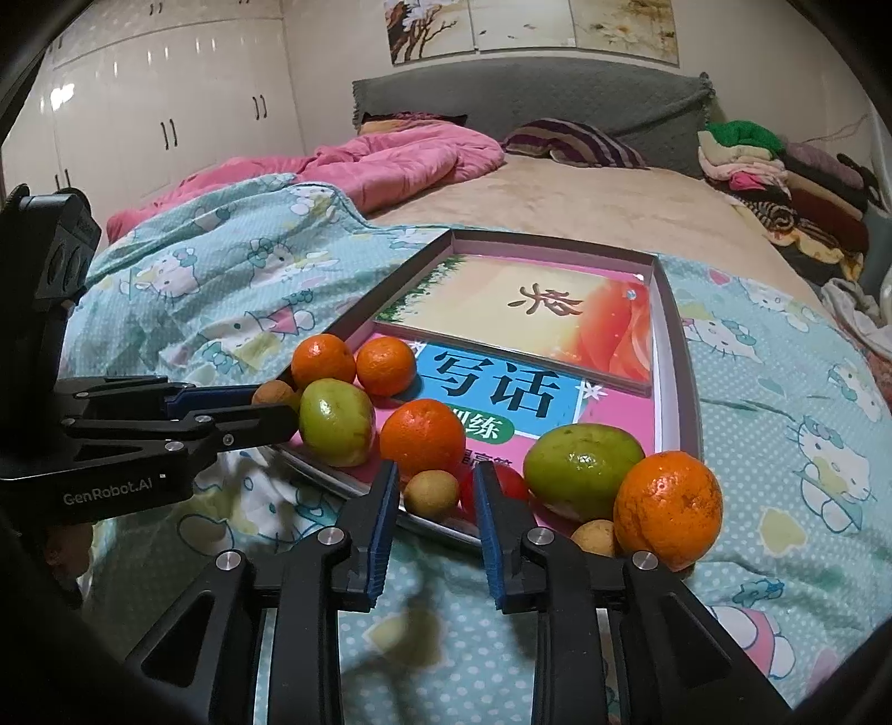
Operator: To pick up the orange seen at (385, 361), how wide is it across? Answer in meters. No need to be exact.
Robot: Around 0.03m, I'd say.
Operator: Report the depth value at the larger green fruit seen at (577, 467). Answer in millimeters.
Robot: 122mm.
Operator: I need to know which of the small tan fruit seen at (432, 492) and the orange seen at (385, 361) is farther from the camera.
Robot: My answer is the orange.
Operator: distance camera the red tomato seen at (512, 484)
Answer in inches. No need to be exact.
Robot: It's about 5in away.
